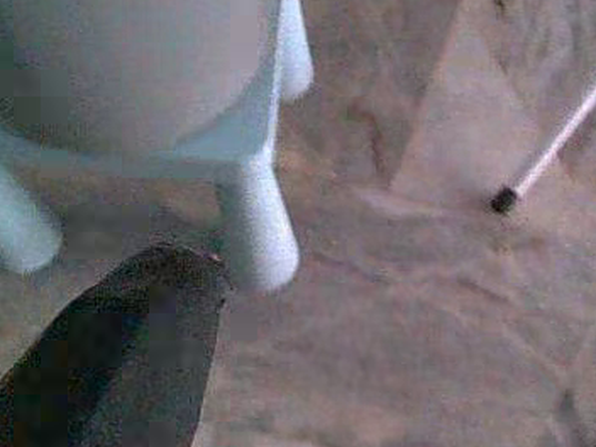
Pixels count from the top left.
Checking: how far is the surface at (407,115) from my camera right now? approximately 90.3 cm
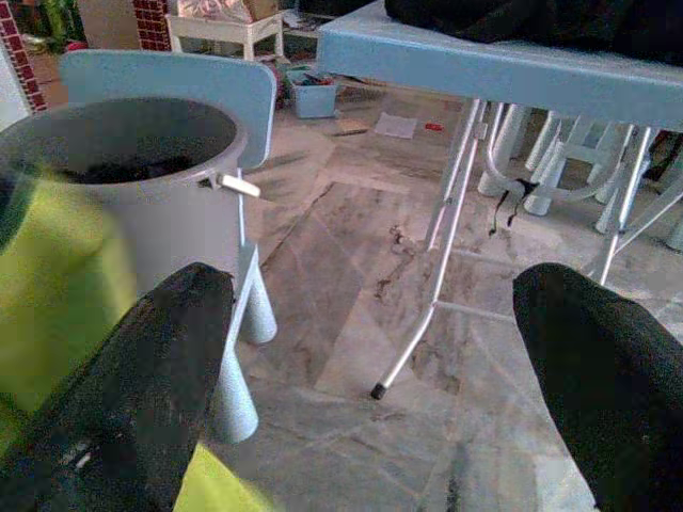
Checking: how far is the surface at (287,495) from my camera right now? approximately 81.1 cm
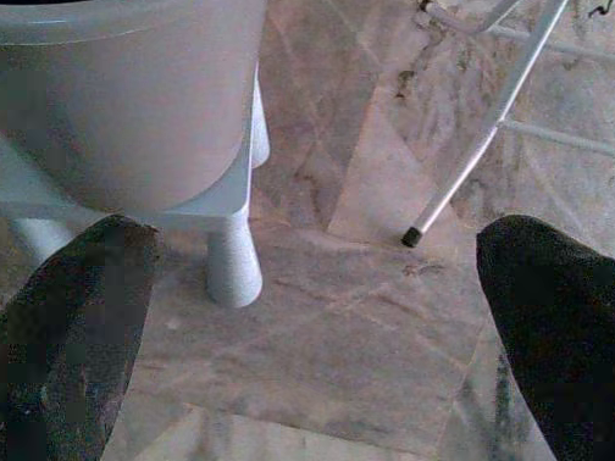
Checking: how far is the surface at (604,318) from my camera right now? approximately 6.8 cm
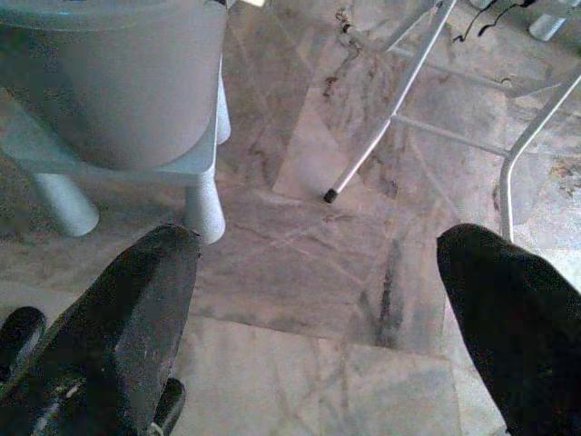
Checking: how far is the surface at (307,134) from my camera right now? approximately 98.7 cm
